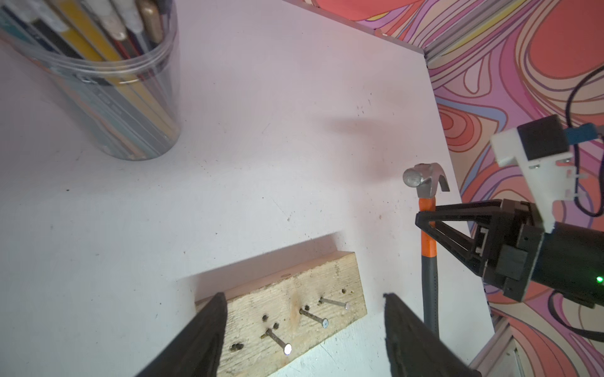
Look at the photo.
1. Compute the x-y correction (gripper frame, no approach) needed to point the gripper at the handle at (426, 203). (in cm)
15.7 to the right, 5.2 down
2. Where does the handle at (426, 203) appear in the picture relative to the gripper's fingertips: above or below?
above
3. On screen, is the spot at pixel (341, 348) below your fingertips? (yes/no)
yes
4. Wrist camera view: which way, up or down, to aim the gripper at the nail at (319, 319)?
down
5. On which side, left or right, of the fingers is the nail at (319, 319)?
right
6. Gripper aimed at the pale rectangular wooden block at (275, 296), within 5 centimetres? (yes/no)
no
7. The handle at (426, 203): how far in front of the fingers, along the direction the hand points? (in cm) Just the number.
16.7
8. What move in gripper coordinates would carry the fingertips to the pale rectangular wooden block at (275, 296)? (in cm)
3.0 to the left, 11.7 down, 9.2 forward
